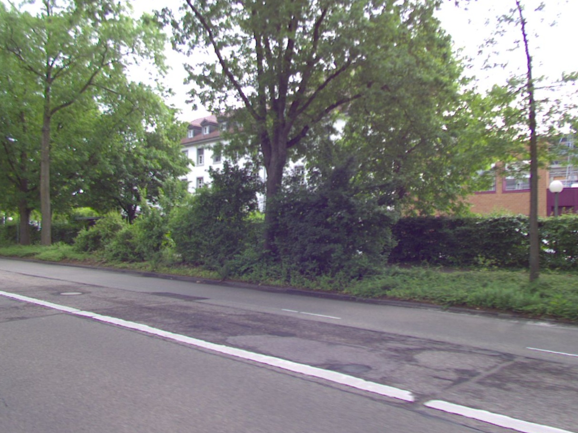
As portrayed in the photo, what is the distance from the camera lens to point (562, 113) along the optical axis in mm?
10097

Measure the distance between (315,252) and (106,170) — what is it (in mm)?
26433

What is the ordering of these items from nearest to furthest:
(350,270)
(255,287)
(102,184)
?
1. (350,270)
2. (255,287)
3. (102,184)

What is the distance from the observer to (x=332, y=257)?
13245 millimetres

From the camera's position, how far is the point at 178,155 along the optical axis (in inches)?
1509

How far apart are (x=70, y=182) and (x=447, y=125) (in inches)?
977

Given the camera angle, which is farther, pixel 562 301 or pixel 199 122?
pixel 199 122

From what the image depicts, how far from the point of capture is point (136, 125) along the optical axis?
106 ft

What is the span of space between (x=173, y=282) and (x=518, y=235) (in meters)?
12.5

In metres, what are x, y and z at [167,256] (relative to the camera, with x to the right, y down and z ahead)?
(-5.17, 1.67, 20.34)

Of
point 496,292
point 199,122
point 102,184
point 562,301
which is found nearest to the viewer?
point 562,301

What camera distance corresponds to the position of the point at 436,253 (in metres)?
19.7

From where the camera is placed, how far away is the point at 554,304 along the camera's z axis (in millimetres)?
8893

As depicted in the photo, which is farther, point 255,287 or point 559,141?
point 255,287

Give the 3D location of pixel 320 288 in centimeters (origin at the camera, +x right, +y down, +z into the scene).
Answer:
(81, 182, 1245)

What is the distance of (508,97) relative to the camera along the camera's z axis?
11.1 metres

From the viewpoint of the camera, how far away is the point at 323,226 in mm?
13177

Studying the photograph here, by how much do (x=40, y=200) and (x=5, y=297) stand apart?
23617 mm

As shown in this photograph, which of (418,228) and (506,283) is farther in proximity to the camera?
(418,228)

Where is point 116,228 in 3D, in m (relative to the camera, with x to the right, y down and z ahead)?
(-8.14, 0.55, 22.57)

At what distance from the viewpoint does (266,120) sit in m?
15.2

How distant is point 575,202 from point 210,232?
24096 mm

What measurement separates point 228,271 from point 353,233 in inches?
173
